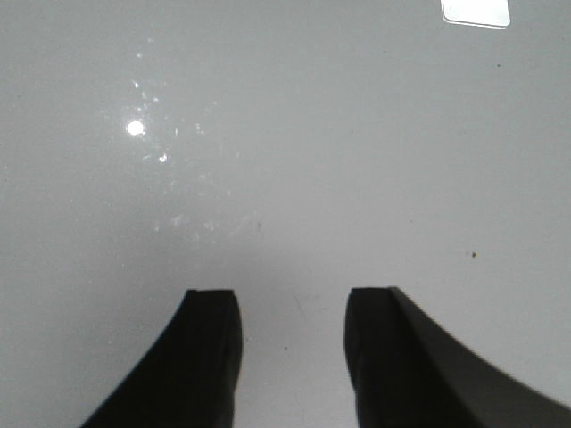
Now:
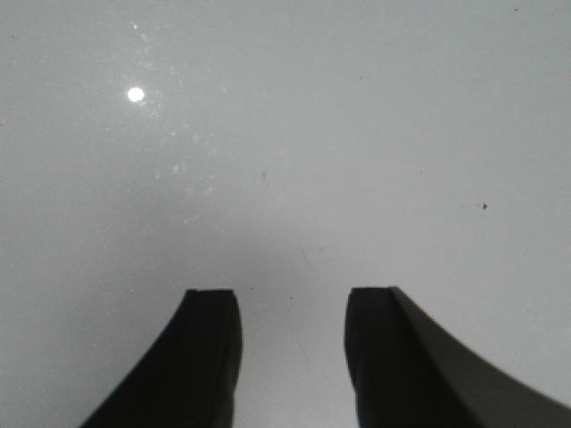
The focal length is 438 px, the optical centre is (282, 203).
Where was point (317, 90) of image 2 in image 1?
[309, 143]
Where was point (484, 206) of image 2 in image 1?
[473, 254]
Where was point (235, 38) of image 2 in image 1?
[230, 95]
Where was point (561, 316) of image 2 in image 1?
[552, 364]
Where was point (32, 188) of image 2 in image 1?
[33, 242]
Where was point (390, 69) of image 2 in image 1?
[378, 122]
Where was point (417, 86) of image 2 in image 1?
[404, 138]
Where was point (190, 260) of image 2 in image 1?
hidden
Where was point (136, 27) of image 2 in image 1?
[136, 85]
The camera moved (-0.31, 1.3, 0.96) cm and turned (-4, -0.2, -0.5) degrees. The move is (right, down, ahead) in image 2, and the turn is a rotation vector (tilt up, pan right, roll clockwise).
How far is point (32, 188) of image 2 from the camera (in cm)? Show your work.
Same point in image 1: (33, 242)
Lens distortion: small
Corrected for the turn = (33, 242) rotated by (4, 0.2, 0.5) degrees = (36, 209)
Disparity in y = 209 - 188 = 21 px
Pixels from centre = 209 - 203 = 6 px
Depth = (focal length * move down - pixels from centre * move ahead) / disparity = (438 * 1.3 - 6 * 0.96) / 21 = (569.4 - 5.76) / 21 = 563.64 / 21 = 26.8 cm
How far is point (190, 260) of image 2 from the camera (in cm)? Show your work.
Same point in image 1: hidden, so can't triangulate
Depth by eye: about 27.2 cm
